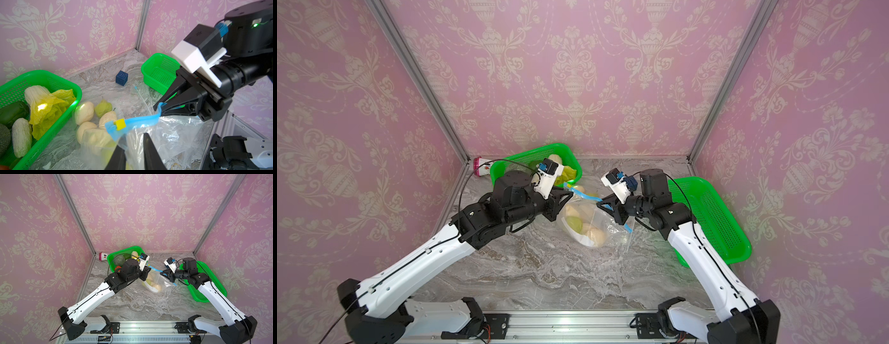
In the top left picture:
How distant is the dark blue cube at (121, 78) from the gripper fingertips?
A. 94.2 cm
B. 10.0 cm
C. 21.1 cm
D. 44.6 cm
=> D
